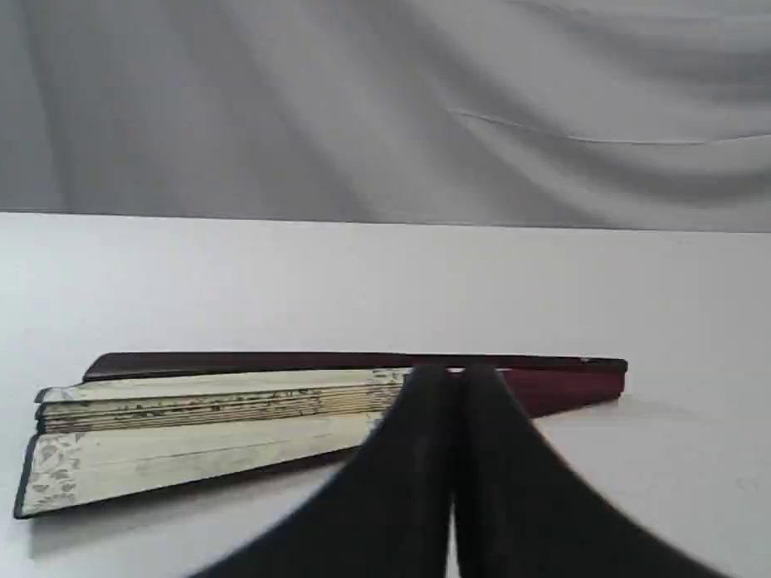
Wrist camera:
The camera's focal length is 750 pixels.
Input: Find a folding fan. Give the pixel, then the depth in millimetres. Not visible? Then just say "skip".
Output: <205, 421>, 432 mm
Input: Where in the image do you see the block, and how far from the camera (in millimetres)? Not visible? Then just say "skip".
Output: skip
